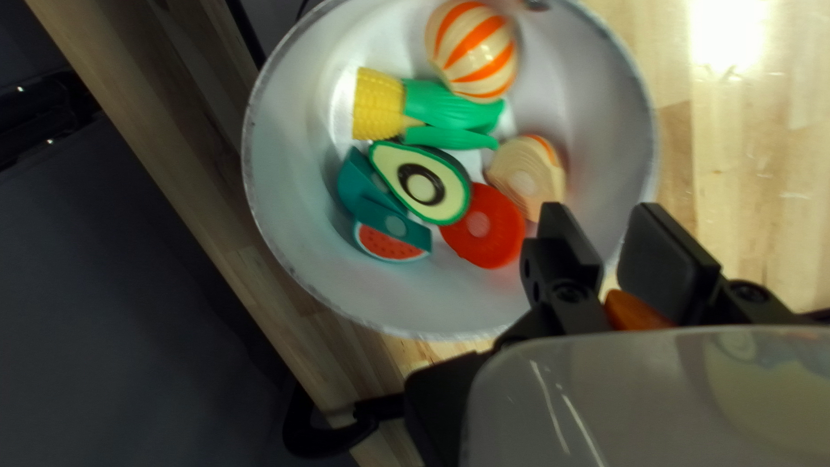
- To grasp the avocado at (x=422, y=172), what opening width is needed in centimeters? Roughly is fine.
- 4cm
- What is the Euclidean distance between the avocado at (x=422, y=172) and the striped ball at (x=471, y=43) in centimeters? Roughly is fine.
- 8cm
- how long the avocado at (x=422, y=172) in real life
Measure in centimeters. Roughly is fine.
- 6cm
